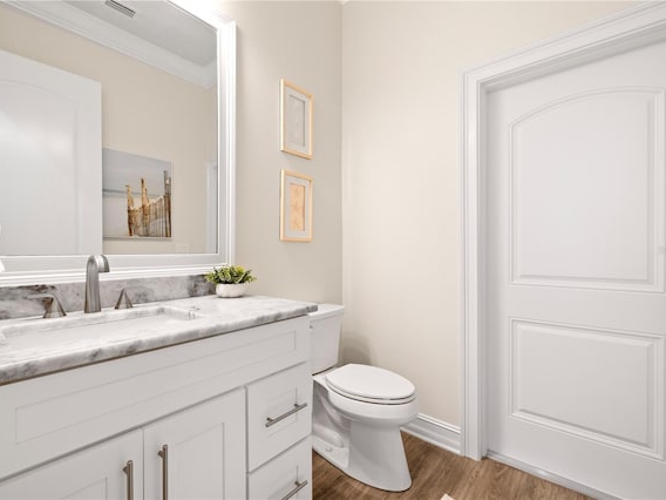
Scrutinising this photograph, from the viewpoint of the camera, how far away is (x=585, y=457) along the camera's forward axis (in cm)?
161

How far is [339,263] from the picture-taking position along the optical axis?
2.37 meters

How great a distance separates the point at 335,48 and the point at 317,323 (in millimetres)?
1798

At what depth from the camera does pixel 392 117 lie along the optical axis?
2136 millimetres

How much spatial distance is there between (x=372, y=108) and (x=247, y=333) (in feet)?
5.69

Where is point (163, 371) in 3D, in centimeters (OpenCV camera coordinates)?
(-41, 29, 83)

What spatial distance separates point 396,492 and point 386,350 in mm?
767

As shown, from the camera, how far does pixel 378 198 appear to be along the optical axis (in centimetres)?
221

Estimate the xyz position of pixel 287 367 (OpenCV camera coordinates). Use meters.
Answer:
(-0.15, 0.40, 1.18)

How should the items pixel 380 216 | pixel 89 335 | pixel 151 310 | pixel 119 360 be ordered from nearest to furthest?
pixel 119 360
pixel 89 335
pixel 151 310
pixel 380 216

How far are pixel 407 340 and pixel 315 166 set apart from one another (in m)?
1.20

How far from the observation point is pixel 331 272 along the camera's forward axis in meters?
2.29

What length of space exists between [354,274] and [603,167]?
55.1 inches

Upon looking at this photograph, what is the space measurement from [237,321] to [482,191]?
4.66 ft

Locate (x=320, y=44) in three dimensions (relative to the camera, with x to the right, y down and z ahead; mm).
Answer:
(-80, -1293, 2194)

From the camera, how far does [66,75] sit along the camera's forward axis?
1153mm

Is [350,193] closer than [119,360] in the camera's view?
No

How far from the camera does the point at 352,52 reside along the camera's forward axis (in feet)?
7.69

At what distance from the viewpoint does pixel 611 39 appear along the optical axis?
4.79ft

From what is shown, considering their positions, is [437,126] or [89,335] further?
[437,126]

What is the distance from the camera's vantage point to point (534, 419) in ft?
5.74

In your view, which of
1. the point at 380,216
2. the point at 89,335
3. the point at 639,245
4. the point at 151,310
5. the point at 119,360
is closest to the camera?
the point at 119,360

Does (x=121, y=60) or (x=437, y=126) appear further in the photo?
(x=437, y=126)
